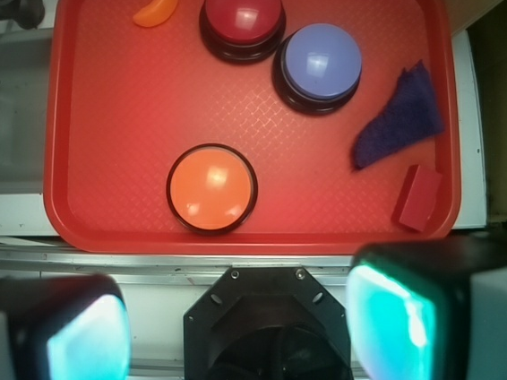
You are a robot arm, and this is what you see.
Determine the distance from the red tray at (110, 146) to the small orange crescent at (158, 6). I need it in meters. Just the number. 0.150
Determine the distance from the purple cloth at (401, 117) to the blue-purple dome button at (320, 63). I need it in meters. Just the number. 0.097
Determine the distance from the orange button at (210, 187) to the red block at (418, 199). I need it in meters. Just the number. 0.204
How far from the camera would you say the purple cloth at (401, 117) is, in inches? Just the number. 11.1
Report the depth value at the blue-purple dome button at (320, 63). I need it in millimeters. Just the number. 268
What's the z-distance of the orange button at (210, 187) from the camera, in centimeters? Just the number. 25.8
